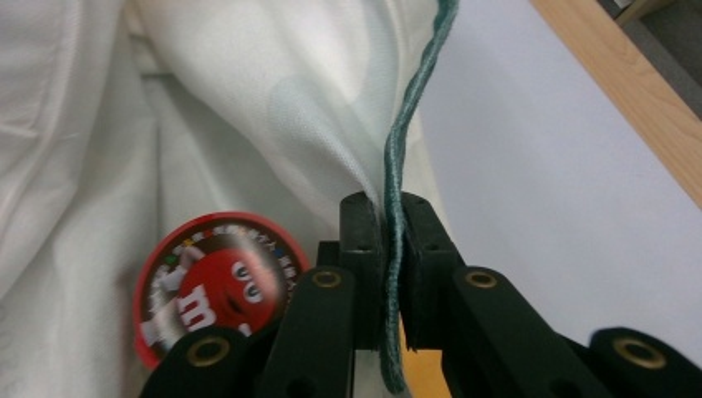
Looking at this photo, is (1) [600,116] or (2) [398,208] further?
(1) [600,116]

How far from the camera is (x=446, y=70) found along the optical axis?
0.270 m

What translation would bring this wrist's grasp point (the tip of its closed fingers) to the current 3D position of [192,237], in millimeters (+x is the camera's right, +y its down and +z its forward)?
(-68, 8, 23)

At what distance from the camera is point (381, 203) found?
10.7 centimetres

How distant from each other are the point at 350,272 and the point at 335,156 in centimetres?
5.2

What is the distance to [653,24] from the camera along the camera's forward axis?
119.3 centimetres

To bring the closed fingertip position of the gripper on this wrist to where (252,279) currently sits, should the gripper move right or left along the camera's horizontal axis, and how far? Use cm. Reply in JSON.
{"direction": "left", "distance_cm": 4.5}

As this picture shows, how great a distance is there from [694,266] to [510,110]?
0.534 feet

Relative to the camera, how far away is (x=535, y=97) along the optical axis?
0.273 metres

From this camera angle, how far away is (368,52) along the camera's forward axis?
139 mm

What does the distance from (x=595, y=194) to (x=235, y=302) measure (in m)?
0.251

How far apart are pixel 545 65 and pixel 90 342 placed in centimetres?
34.5

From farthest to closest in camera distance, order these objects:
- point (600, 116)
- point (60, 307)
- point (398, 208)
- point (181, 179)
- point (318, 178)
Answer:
point (600, 116) → point (181, 179) → point (60, 307) → point (318, 178) → point (398, 208)

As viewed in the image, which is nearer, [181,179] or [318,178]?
[318,178]

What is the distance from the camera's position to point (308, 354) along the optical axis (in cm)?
5.3

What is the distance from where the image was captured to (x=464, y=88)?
0.876 ft

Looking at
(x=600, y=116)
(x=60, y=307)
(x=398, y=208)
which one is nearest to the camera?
(x=398, y=208)

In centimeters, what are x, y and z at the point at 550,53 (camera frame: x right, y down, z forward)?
(16.2, -11.7, 28.9)

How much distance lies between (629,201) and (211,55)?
28.5 centimetres

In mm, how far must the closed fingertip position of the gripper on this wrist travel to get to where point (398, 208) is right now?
17

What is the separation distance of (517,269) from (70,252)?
247mm

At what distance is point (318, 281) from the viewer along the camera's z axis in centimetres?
7.2

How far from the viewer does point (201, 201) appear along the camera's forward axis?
212 mm

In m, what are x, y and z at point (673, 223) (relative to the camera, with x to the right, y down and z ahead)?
(0.229, 0.017, 0.253)

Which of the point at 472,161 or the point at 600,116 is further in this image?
the point at 600,116

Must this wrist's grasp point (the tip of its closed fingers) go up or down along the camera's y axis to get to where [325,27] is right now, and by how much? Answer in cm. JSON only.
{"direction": "up", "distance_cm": 7.7}

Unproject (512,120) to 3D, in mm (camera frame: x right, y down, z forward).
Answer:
(119, -58, 264)
